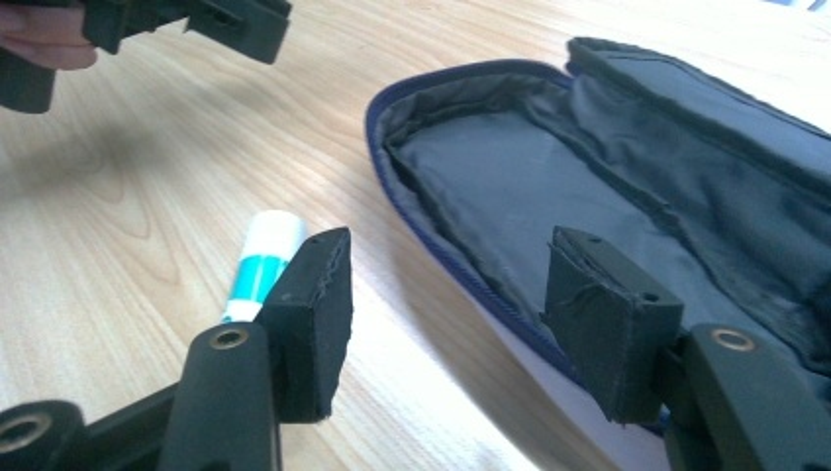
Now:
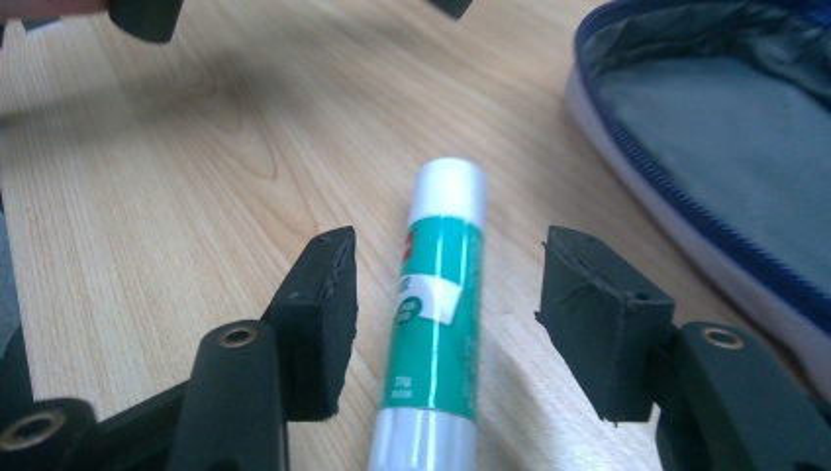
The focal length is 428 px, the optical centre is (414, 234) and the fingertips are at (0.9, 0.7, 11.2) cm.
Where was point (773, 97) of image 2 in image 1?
[535, 141]
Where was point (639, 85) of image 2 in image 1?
[439, 139]
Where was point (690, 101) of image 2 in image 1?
[477, 148]
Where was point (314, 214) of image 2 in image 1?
[177, 264]
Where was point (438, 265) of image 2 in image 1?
[254, 293]
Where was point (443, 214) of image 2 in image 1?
[264, 254]
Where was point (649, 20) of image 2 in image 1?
[436, 91]
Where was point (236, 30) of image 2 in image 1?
[122, 108]
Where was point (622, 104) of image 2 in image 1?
[423, 156]
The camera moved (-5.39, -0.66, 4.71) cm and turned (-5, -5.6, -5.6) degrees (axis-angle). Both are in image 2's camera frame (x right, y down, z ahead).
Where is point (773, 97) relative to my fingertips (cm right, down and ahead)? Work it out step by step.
In image 1: (535, 141)
Lens distortion: small
Without the rotation = (535, 141) rotated by (5, 5.6, 5.6) degrees = (596, 112)
Parallax in x = 596 − 773 = -177 px
Pixels from centre = 596 − 414 = 182 px
Depth = (focal length × move right − pixels from centre × move ahead) / parallax = (428 × (-5.39) − 182 × 4.71) / (-177) = (-2306.92 − 857.22) / (-177) = -3164.14 / (-177) = 17.9 cm
Right of the camera ≈ 15.2 cm
Down from the camera ≈ -5.8 cm
Offset = (right, down, depth) − fingertips = (15.2, -5.8, 17.9) − (0.9, 0.7, 11.2) = (14.3, -6.5, 6.7) cm
Is that point where the fingertips would close? no
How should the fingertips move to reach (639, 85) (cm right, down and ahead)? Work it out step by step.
In image 1: (439, 139)
Lens distortion: small
Without the rotation = (439, 139) rotated by (5, 5.6, 5.6) degrees = (494, 103)
Parallax in x = 494 − 639 = -145 px
Pixels from centre = 494 − 414 = 80 px
Depth = (focal length × move right − pixels from centre × move ahead) / parallax = (428 × (-5.39) − 80 × 4.71) / (-145) = (-2306.92 − 376.8) / (-145) = -2683.72 / (-145) = 18.5 cm
Right of the camera ≈ 9.8 cm
Down from the camera ≈ -6.6 cm
Offset = (right, down, depth) − fingertips = (9.8, -6.6, 18.5) − (0.9, 0.7, 11.2) = (8.9, -7.3, 7.3) cm
Is that point where the fingertips would close? no
